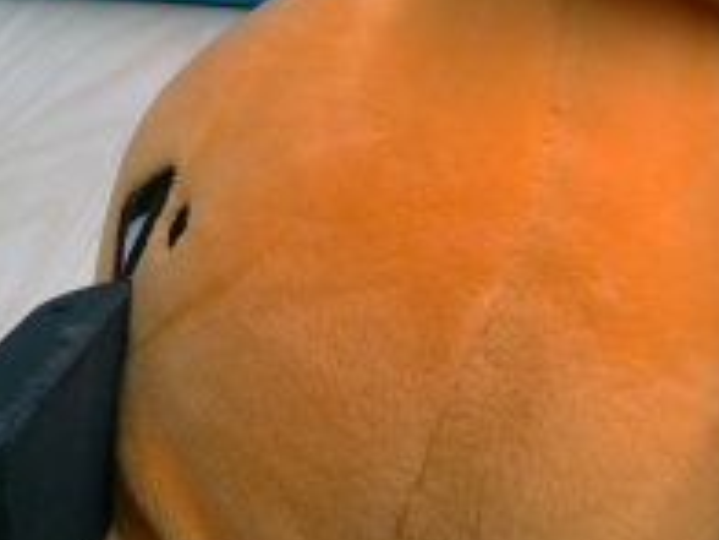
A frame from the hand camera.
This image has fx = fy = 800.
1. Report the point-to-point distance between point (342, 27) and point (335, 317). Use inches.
Estimated: 1.3 inches.
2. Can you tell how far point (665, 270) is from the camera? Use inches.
Estimated at 3.0 inches.
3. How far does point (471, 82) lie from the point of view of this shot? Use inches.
3.1 inches, roughly.
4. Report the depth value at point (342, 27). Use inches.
Depth: 3.3 inches.
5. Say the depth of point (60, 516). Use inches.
2.9 inches, roughly.
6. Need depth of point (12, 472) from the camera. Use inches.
I'd estimate 2.5 inches.
